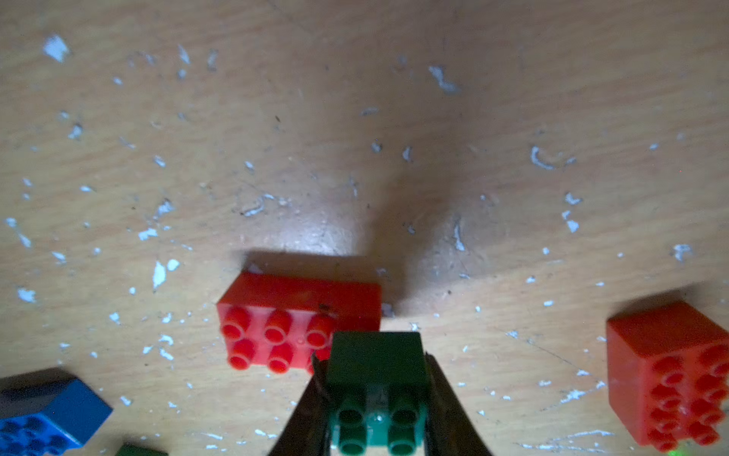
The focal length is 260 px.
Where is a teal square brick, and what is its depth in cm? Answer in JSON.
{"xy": [378, 379], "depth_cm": 7.3}
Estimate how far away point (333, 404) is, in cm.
7.6
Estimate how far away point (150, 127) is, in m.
0.089
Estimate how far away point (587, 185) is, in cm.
9.2
